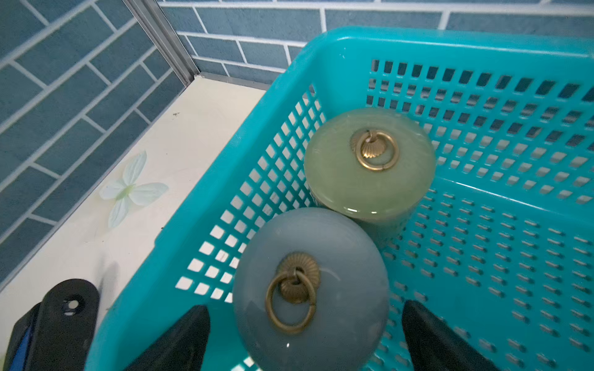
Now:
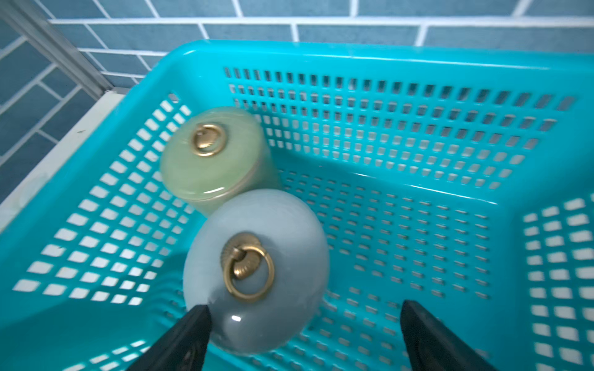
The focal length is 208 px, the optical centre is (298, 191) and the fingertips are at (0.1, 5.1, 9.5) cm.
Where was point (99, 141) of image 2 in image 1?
[252, 135]
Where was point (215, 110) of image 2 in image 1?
[369, 111]
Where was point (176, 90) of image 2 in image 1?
[315, 82]
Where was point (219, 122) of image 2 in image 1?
[388, 130]
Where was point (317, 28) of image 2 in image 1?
[479, 18]
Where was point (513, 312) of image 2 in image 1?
out of view
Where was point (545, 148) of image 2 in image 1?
out of view
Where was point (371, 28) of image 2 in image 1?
[564, 20]
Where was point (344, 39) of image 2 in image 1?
[513, 32]
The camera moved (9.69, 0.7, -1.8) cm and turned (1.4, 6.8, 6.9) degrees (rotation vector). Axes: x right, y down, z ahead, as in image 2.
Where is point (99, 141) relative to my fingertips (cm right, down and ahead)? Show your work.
In image 1: (252, 135)
Lens distortion: small
With the camera's turn undone = (252, 135) rotated by (-1.4, -6.8, -6.9) degrees = (219, 146)
Disparity in x = 219 − 99 = 120 px
Pixels from centre = 219 − 298 = -79 px
Depth = (focal length × move right − pixels from centre × move ahead) / disparity = (208 × 9.69 − (-79) × (-1.8)) / 120 = (2015.52 − 142.2) / 120 = 1873.32 / 120 = 15.6 cm
Right of the camera ≈ -15.0 cm
Down from the camera ≈ -3.5 cm
From the fingertips = (right, down, depth) − fingertips = (-15.0, -3.5, 15.6) − (0.1, 5.1, 9.5) = (-15.1, -8.6, 6.1) cm
If I closed now, would that point be between the fingertips? no
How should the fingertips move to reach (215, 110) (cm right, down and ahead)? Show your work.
In image 1: (369, 111)
Lens distortion: small
With the camera's turn undone = (369, 111) rotated by (-1.4, -6.8, -6.9) degrees = (333, 113)
Disparity in x = 333 − 215 = 118 px
Pixels from centre = 333 − 298 = 35 px
Depth = (focal length × move right − pixels from centre × move ahead) / disparity = (208 × 9.69 − 35 × (-1.8)) / 118 = (2015.52 − (-63)) / 118 = 2078.52 / 118 = 17.6 cm
Right of the camera ≈ -7.0 cm
Down from the camera ≈ -6.4 cm
From the fingertips = (right, down, depth) − fingertips = (-7.0, -6.4, 17.6) − (0.1, 5.1, 9.5) = (-7.1, -11.5, 8.1) cm
If I closed now, would that point be between the fingertips? no
